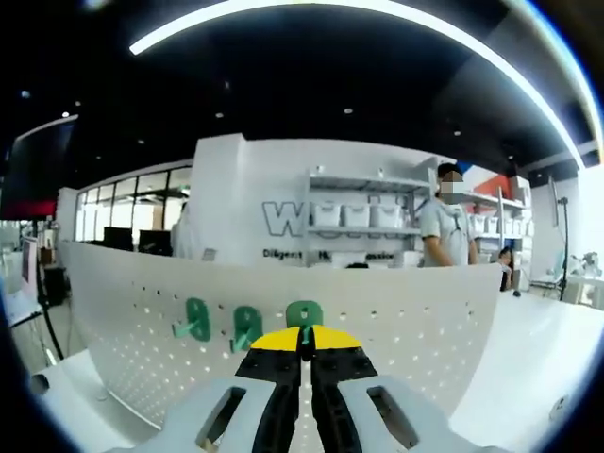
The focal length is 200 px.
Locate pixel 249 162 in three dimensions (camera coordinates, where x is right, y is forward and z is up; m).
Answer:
(-0.814, 2.705, 1.031)

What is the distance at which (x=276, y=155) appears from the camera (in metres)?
2.690

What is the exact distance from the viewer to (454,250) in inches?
41.89

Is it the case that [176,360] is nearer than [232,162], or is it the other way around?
[176,360]

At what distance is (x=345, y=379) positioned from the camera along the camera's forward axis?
56mm

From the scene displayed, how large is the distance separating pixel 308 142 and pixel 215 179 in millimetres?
1403

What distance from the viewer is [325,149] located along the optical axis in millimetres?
2655

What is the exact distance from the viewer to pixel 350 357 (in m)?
0.070

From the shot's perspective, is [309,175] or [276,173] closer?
[309,175]

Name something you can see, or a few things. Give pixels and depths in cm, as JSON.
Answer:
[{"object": "standing person", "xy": [444, 231], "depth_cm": 109.8}, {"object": "plate", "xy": [405, 330], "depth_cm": 14.7}]

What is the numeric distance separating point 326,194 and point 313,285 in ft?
8.211

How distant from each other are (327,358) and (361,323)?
89 millimetres

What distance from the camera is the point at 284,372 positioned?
6.2 cm

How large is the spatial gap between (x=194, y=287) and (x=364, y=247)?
2579mm

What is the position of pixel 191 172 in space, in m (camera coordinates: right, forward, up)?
(-2.157, 3.203, 1.159)

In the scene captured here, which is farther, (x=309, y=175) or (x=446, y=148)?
(x=446, y=148)

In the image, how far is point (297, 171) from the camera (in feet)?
8.762

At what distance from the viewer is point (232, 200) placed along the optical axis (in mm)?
2460
